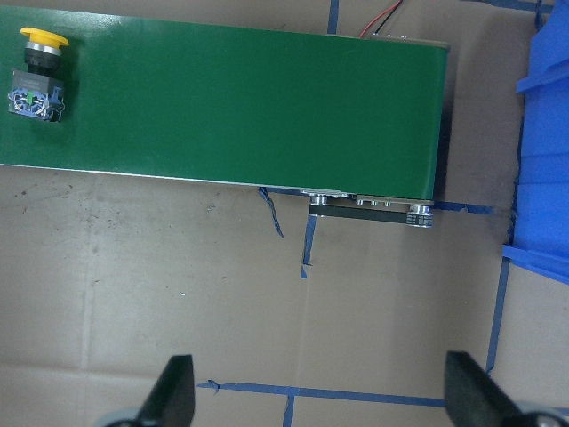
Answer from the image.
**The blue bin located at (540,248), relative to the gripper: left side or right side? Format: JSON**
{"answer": "right"}

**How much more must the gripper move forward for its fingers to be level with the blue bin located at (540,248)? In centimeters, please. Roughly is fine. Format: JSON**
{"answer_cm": 27}

